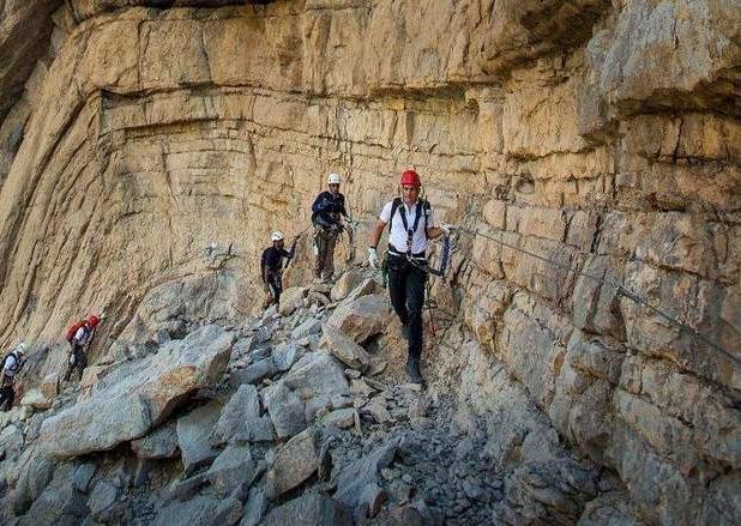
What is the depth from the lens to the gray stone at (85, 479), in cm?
787.5
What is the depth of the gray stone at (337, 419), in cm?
676.6
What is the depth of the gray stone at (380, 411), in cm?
681.8
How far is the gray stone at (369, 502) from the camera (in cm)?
526.2
